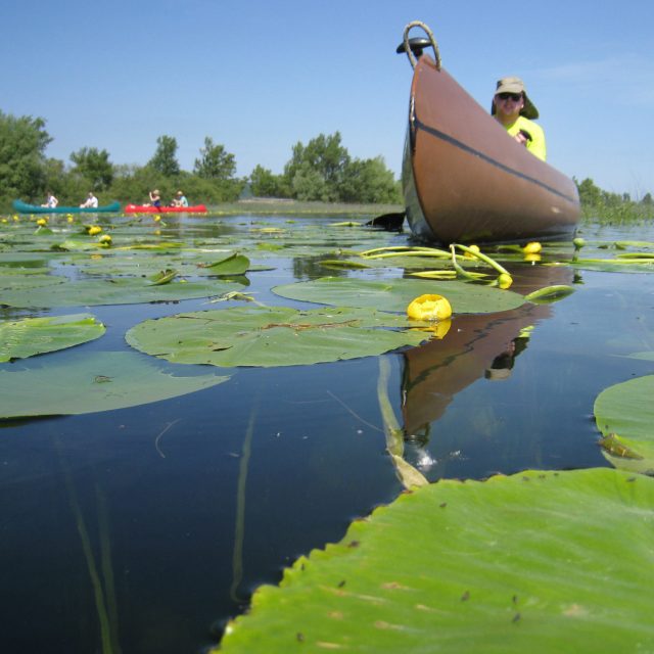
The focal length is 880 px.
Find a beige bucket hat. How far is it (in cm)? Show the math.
Pixel: (516, 89)
Edge pixels: (500, 80), (538, 117)
Apparent size = √((538 − 500)² + (117 − 80)²) = 53 px
True size ≈ 24.8 cm
Distance from the camera = focal length × true size ÷ apparent size = 880 × 24.8 ÷ 53 = 411.8 cm
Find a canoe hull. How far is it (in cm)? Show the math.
Pixel: (474, 172)
Edge pixels: (409, 110), (546, 239)
Apparent size = √((546 − 409)² + (239 − 110)²) = 188 px
True size ≈ 72.4 cm
Distance from the camera = focal length × true size ÷ apparent size = 880 × 72.4 ÷ 188 = 338.9 cm
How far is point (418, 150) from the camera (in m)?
3.201
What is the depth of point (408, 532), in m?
1.432
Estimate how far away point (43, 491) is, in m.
1.526
